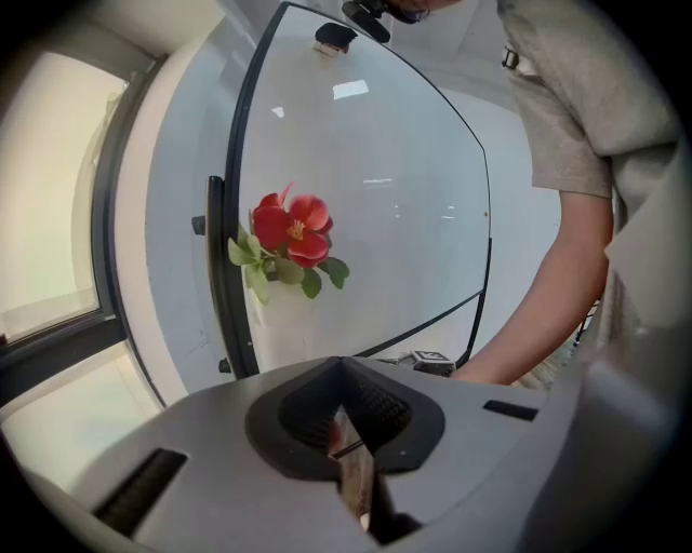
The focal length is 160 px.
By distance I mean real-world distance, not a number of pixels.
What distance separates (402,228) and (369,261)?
0.380ft

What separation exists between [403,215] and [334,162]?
0.599ft

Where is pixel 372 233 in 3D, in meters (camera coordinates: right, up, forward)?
(0.051, 0.078, 0.290)

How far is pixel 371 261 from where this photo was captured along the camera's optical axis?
30.1 centimetres

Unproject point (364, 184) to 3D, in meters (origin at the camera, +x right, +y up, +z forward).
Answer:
(0.035, 0.161, 0.261)

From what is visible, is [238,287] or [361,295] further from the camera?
[361,295]

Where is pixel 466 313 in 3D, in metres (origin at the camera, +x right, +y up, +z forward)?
(0.984, -0.304, 1.123)

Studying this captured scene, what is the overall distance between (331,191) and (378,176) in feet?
0.366

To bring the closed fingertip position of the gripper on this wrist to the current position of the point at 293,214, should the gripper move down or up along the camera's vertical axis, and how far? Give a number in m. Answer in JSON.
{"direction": "up", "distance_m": 0.099}

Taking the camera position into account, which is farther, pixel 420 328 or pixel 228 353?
pixel 420 328

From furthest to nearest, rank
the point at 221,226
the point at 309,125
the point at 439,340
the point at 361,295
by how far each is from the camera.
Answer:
the point at 439,340 > the point at 361,295 > the point at 309,125 > the point at 221,226

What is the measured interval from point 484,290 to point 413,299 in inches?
32.60

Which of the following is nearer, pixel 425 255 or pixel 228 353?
pixel 228 353

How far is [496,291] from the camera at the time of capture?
106.6 centimetres

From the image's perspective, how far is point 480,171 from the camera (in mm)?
611

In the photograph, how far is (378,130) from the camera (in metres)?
0.254

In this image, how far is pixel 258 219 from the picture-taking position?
0.101 metres

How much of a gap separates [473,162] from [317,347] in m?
0.955

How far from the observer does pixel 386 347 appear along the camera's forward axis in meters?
0.374

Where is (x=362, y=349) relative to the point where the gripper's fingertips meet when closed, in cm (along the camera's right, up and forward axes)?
(3.1, -10.4, 22.1)

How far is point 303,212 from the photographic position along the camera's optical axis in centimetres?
11.5

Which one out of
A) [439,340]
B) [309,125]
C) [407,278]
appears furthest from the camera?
[439,340]

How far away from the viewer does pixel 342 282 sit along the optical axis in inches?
5.30

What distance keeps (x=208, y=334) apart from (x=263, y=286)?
0.997 ft

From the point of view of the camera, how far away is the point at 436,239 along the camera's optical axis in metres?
0.417

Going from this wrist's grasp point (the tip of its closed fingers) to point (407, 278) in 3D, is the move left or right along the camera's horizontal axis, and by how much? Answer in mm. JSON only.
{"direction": "right", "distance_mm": 139}

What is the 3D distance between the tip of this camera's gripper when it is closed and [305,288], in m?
0.060
